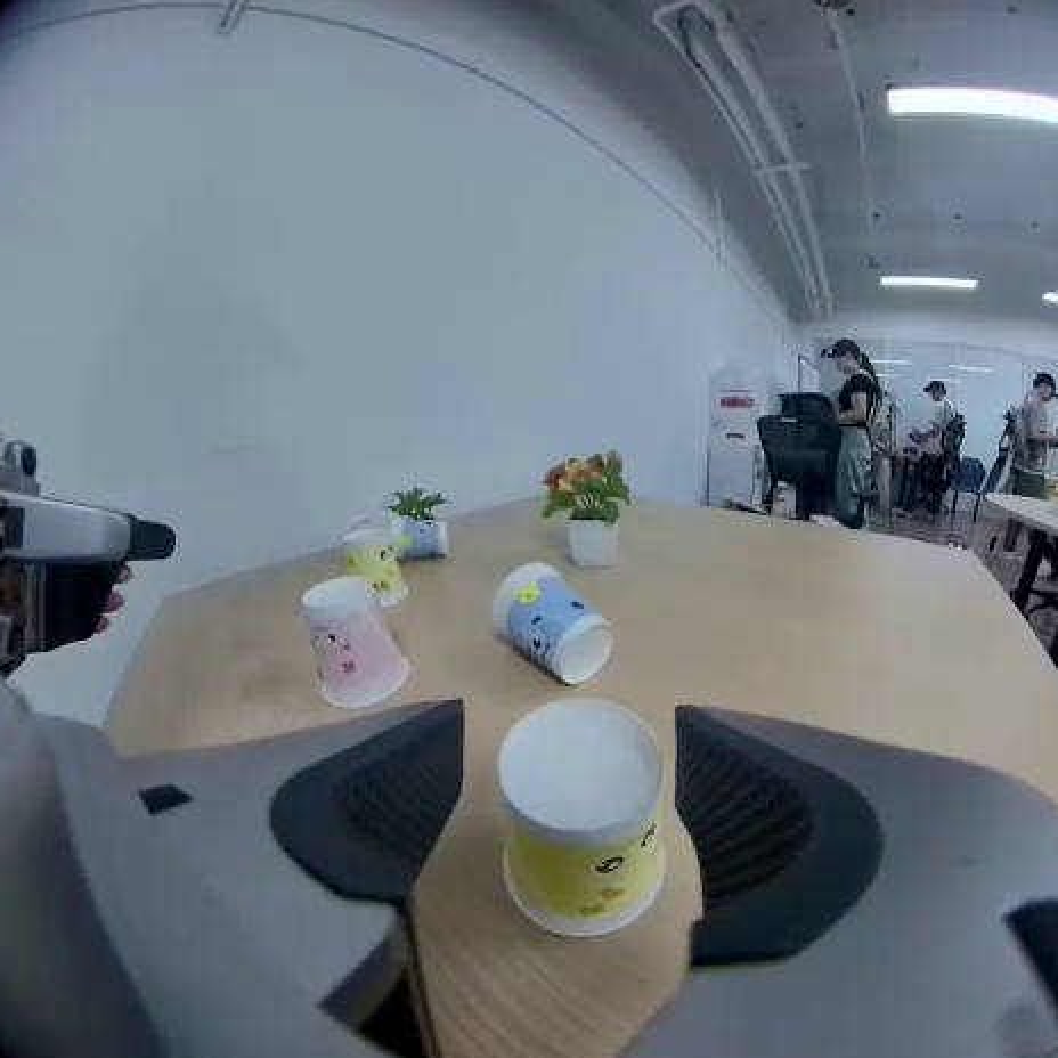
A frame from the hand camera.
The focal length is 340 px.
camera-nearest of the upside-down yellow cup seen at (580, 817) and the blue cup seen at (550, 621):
the upside-down yellow cup
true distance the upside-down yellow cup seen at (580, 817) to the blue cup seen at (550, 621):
17.4 cm
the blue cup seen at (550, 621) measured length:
10.3 cm
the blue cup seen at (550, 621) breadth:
6.1 cm
